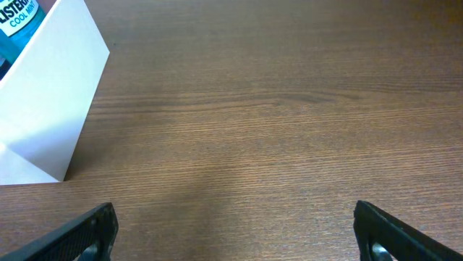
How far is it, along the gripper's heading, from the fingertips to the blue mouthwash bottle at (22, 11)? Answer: 18.2 cm more.
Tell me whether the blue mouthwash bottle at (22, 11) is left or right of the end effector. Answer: Left, no doubt.
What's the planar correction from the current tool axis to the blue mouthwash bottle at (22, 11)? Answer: It's 20.4 cm left and 8.1 cm up in the gripper's frame.
